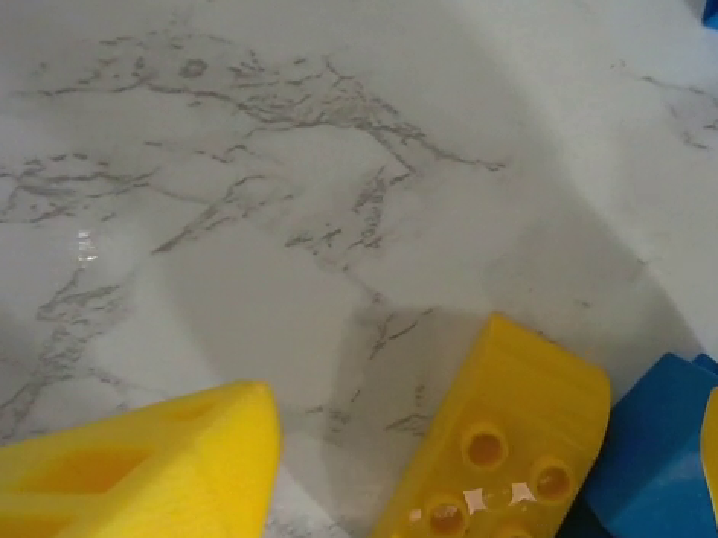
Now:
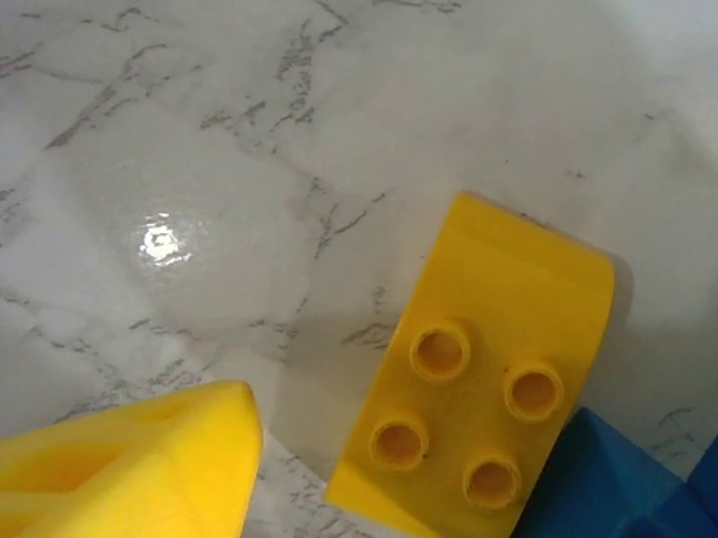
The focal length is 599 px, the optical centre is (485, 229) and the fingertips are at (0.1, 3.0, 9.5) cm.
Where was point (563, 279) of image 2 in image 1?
[574, 391]
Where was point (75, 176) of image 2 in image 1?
[174, 277]
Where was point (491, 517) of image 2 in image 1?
out of view
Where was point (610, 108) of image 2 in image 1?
[613, 254]
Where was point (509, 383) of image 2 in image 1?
[535, 475]
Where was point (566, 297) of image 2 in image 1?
[577, 406]
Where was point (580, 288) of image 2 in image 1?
[587, 399]
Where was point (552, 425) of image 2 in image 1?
[562, 509]
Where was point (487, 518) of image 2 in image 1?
out of view
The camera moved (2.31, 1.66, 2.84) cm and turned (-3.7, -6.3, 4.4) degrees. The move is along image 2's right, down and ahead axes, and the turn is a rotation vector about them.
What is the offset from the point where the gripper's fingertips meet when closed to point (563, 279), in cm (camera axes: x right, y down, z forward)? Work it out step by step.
Same point in image 1: (574, 391)
Lens distortion: small
Corrected for the turn = (574, 391) rotated by (3.7, 6.3, -4.4) degrees = (652, 344)
Shift in x = 652 - 563 = 89 px
Pixels from centre = 652 - 485 = 167 px
Depth = (focal length * move right - pixels from centre * move ahead) / shift = (599 * 2.31 - 167 * 2.84) / 89 = (1383.69 - 474.28) / 89 = 909.41 / 89 = 10.2 cm
Right of the camera = (x - centre x) * depth / focal length = (563 - 485) * 10.2 / 599 = 1.3 cm
Down from the camera = (y - centre y) * depth / focal length = (279 - 229) * 10.2 / 599 = 0.9 cm
From the fingertips = (right, down, depth) - fingertips = (1.3, 0.9, 10.2) - (0.1, 3.0, 9.5) = (1.2, -2.1, 0.7) cm
Between the fingers? no
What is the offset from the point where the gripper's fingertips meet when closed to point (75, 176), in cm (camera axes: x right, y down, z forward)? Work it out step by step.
Same point in image 1: (174, 277)
Lens distortion: small
Corrected for the turn = (174, 277) rotated by (3.7, 6.3, -4.4) degrees = (257, 257)
Shift in x = 257 - 75 = 182 px
Pixels from centre = 257 - 485 = -228 px
Depth = (focal length * move right - pixels from centre * move ahead) / shift = (599 * 2.31 - (-228) * 2.84) / 182 = (1383.69 - (-647.52)) / 182 = 2031.21 / 182 = 11.2 cm
Right of the camera = (x - centre x) * depth / focal length = (75 - 485) * 11.2 / 599 = -7.7 cm
Down from the camera = (y - centre y) * depth / focal length = (176 - 229) * 11.2 / 599 = -1.0 cm
From the fingertips = (right, down, depth) - fingertips = (-7.7, -1.0, 11.2) - (0.1, 3.0, 9.5) = (-7.8, -4.0, 1.7) cm
Between the fingers? no
